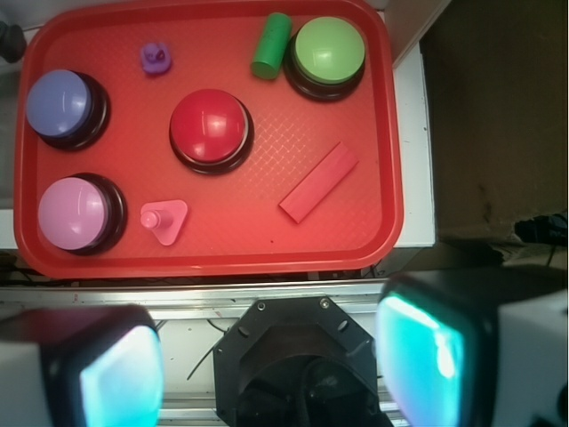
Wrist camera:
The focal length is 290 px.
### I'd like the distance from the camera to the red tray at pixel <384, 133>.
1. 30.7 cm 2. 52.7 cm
1. 30.7 cm

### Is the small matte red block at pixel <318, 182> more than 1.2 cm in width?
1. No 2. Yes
2. Yes

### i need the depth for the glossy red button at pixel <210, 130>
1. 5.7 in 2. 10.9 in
2. 10.9 in

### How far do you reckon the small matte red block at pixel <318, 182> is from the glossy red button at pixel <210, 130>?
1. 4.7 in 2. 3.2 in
1. 4.7 in

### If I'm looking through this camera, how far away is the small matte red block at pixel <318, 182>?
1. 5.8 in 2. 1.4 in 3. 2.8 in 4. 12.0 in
4. 12.0 in

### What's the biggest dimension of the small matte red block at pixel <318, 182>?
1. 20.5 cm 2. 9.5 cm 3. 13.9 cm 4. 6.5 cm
2. 9.5 cm

